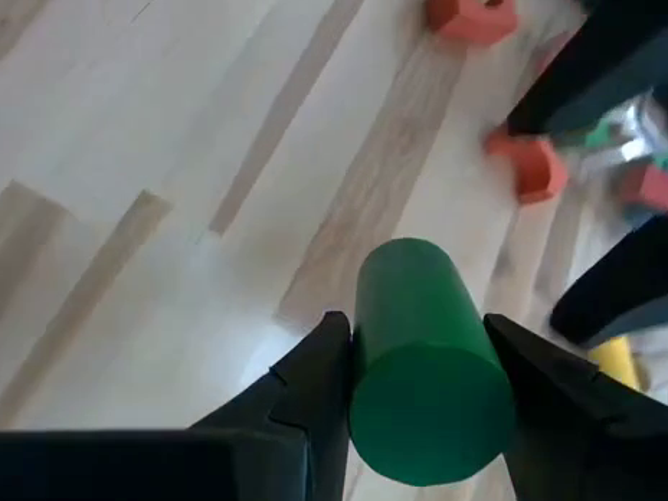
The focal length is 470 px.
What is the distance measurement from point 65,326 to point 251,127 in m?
0.132

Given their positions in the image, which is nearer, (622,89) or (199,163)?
(622,89)

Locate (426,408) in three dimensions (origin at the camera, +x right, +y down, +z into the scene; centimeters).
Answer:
(1.6, 2.7, 8.0)

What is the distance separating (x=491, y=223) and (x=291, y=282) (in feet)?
0.540

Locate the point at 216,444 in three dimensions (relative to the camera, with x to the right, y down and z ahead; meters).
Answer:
(-0.009, 0.015, 0.036)

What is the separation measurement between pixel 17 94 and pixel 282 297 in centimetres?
14.9

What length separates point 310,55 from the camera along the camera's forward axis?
0.283 m

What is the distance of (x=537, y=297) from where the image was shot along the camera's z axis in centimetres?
35.3

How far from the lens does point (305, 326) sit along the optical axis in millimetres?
261

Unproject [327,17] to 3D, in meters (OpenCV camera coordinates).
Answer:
(-0.004, -0.144, 0.292)

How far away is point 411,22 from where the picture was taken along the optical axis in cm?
32.4

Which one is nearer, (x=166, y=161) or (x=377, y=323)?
(x=377, y=323)

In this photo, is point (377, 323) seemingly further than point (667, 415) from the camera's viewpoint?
Yes

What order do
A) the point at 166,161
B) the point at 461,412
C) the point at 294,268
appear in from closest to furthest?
the point at 461,412, the point at 166,161, the point at 294,268

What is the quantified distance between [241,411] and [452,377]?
1.40 inches

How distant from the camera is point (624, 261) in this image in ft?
0.415

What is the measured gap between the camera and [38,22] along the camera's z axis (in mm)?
220

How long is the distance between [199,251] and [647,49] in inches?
8.02

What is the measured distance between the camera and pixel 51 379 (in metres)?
0.205

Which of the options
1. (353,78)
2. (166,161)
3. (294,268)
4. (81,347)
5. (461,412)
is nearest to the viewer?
(461,412)

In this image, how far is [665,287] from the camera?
4.34 inches

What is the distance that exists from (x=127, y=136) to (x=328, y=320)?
0.176 meters

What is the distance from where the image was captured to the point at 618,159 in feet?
1.390
